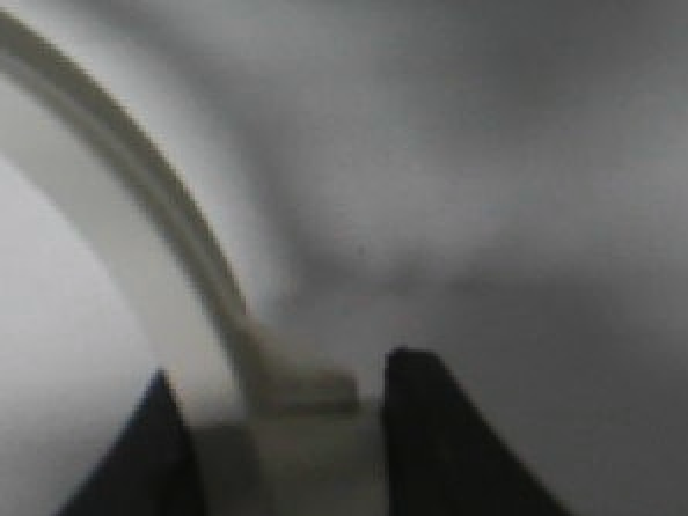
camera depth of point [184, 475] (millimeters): 94
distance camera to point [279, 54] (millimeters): 140
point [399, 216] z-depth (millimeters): 144
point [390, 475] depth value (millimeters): 92
